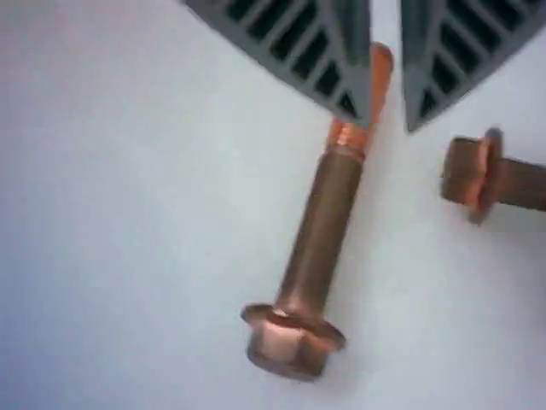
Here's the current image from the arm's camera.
Camera distance of the point at (182,292)?

About 0.066 m.

What's the depth of the point at (325,204) in this frame?

About 0.062 m.

Is distance camera to the point at (71,61) smaller than 0.04 m?

Nope.

How far is the point at (71,61) located from the point at (148,145)?

About 0.026 m.

Work out how far the point at (325,204) is from the point at (89,114).

About 0.051 m.

How far from the camera would you say the point at (145,261) is?

About 0.068 m.

the camera and the point at (148,145) less than 0.2 m apart?

Yep.

Distance of the point at (89,114) from the lens?

About 0.078 m.

